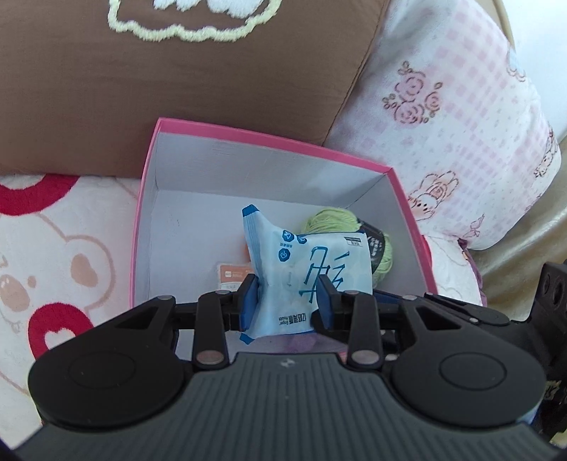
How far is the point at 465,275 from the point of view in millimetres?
473

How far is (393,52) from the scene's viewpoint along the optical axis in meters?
0.251

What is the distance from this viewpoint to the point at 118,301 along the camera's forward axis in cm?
21.0

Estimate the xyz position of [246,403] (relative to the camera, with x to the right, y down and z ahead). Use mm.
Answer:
(-8, 39, 46)

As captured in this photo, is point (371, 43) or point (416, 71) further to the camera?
point (416, 71)

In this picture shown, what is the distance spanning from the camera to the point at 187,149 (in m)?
0.240

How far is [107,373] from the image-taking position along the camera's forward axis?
0.047 m

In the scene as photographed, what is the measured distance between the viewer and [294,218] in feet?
1.154

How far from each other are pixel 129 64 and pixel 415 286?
368 mm

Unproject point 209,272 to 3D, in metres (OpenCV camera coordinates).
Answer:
(-0.080, 0.056, 0.268)

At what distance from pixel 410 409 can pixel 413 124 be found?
1.069 ft

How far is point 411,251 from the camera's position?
0.935ft

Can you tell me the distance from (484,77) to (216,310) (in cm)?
39.4

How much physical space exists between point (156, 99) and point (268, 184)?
0.164 m

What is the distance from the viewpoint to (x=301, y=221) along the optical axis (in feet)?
1.165

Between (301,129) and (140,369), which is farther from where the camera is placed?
(301,129)
